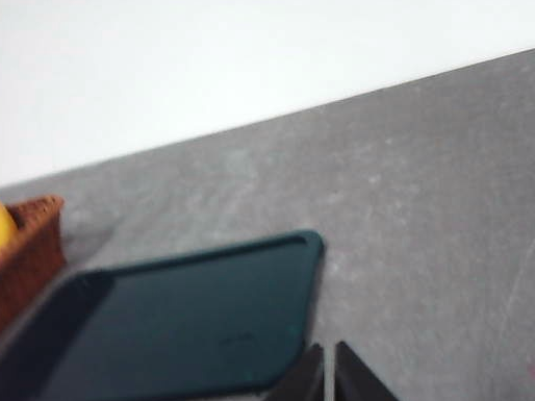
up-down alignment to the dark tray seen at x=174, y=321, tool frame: Down 11.4cm.
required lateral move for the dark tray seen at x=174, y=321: Left.
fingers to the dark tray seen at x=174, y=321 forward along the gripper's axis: 21.4cm.
